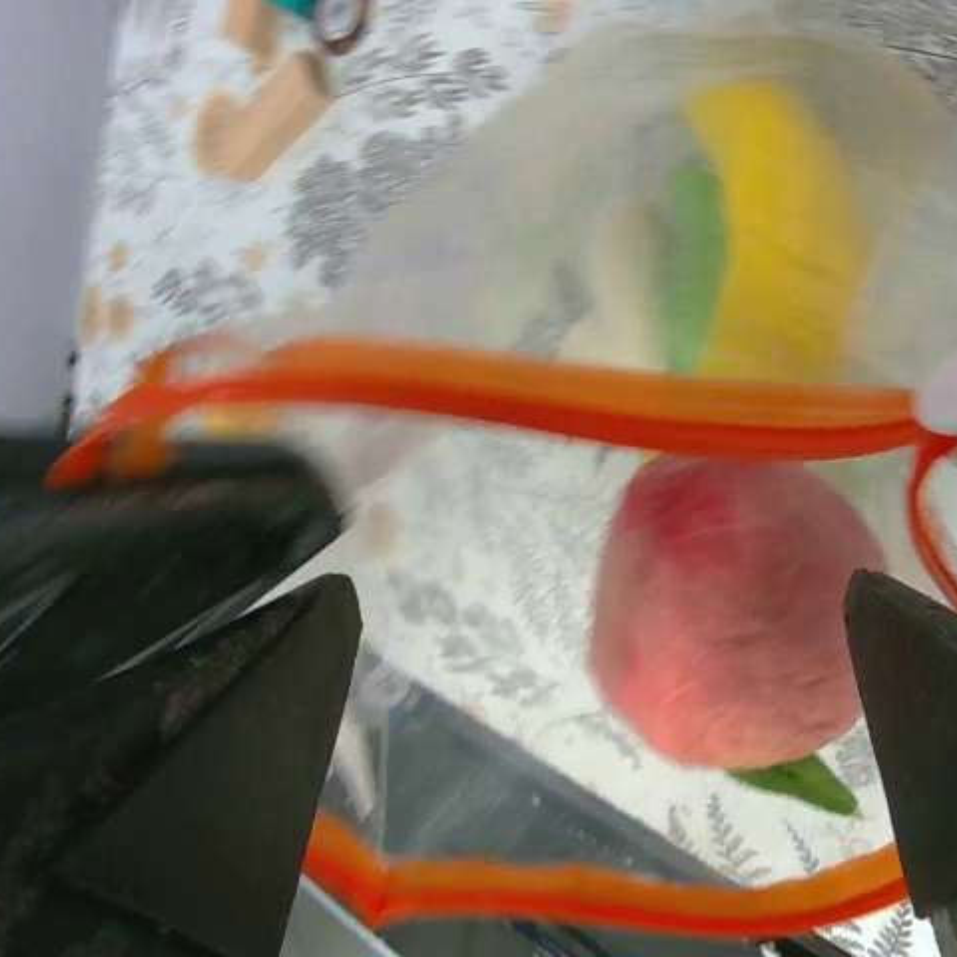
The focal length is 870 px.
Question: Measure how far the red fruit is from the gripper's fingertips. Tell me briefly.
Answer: Around 38 mm, I'd say.

